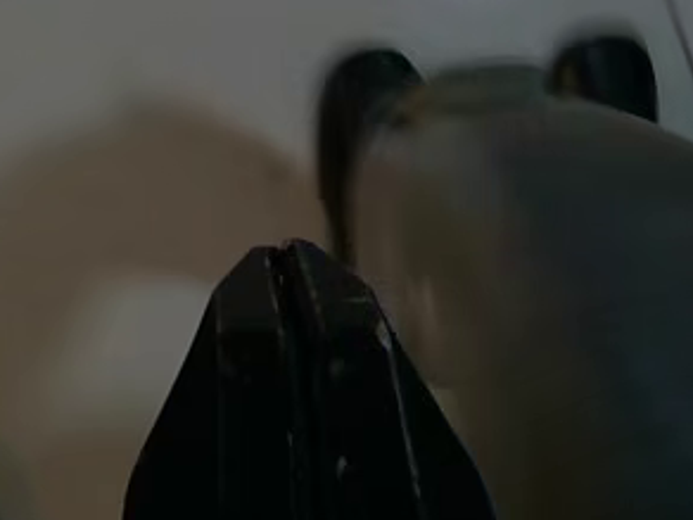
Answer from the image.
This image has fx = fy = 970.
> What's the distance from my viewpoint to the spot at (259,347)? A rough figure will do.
0.09 m
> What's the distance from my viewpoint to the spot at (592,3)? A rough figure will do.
0.60 m
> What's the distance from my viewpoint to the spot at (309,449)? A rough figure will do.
0.08 m
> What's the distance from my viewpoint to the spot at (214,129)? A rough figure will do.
0.59 m
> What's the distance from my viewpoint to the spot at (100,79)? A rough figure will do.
0.57 m
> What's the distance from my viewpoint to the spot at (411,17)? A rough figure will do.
0.58 m
